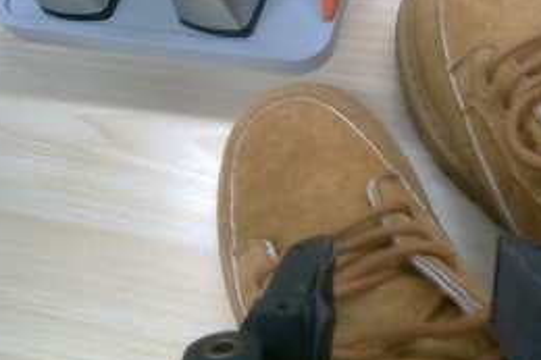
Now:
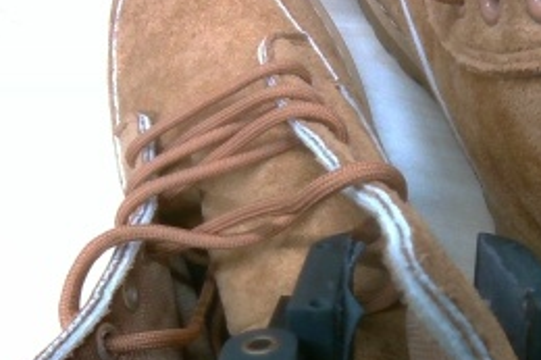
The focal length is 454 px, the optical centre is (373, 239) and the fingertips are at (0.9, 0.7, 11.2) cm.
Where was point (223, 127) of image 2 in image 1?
[345, 255]
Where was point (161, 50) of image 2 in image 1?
[279, 186]
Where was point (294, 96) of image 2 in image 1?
[406, 232]
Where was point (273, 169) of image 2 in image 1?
[388, 291]
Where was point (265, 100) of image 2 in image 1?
[382, 236]
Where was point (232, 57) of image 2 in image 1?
[342, 194]
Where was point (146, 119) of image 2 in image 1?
[269, 244]
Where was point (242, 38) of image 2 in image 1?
[349, 178]
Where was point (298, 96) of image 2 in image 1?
[410, 232]
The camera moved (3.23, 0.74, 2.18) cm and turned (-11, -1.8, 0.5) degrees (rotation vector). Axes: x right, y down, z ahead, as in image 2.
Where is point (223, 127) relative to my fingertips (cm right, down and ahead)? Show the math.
Same point in image 1: (345, 255)
Lens distortion: small
With the camera's turn undone = (345, 255) rotated by (11, 1.8, -0.5) degrees = (359, 167)
Parallax in x = 359 - 223 = 136 px
Pixels from centre = 359 - 373 = -14 px
Depth = (focal length * move right - pixels from centre * move ahead) / parallax = (454 * 3.23 - (-14) * 2.18) / 136 = (1466.42 - (-30.52)) / 136 = 1496.94 / 136 = 11.0 cm
Right of the camera = (x - centre x) * depth / focal length = (223 - 373) * 11.0 / 454 = -3.6 cm
Down from the camera = (y - centre y) * depth / focal length = (127 - 239) * 11.0 / 454 = -2.7 cm
From the fingertips = (right, down, depth) - fingertips = (-3.6, -2.7, 11.0) - (0.9, 0.7, 11.2) = (-4.5, -3.4, -0.2) cm
Between the fingers? no
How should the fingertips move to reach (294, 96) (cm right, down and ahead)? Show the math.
Same point in image 1: (406, 232)
Lens distortion: small
With the camera's turn undone = (406, 232) rotated by (11, 1.8, -0.5) degrees = (421, 143)
Parallax in x = 421 - 294 = 127 px
Pixels from centre = 421 - 373 = 48 px
Depth = (focal length * move right - pixels from centre * move ahead) / parallax = (454 * 3.23 - 48 * 2.18) / 127 = (1466.42 - 104.64) / 127 = 1361.78 / 127 = 10.7 cm
Right of the camera = (x - centre x) * depth / focal length = (294 - 373) * 10.7 / 454 = -1.9 cm
Down from the camera = (y - centre y) * depth / focal length = (96 - 239) * 10.7 / 454 = -3.4 cm
From the fingertips = (right, down, depth) - fingertips = (-1.9, -3.4, 10.7) - (0.9, 0.7, 11.2) = (-2.8, -4.1, -0.5) cm
Between the fingers? no
